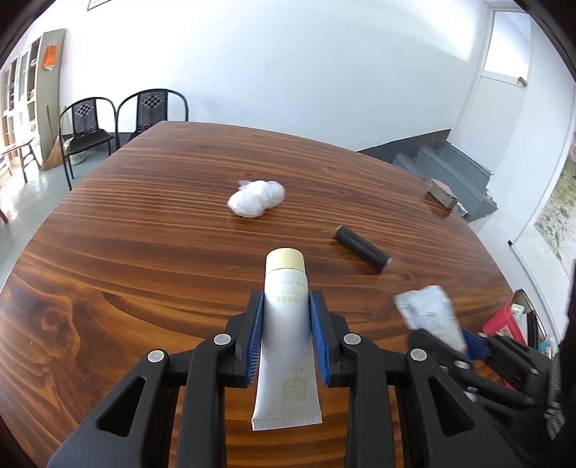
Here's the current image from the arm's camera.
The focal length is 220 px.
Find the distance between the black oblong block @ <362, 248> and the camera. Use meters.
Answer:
approximately 0.270 meters
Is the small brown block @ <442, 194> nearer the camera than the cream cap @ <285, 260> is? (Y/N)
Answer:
N
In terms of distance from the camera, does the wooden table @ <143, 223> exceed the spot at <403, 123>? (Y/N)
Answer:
N
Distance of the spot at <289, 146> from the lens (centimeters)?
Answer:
approximately 54.5 centimeters
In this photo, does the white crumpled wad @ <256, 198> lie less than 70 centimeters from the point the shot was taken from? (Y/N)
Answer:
Y
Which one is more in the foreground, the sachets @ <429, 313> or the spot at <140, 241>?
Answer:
the sachets @ <429, 313>
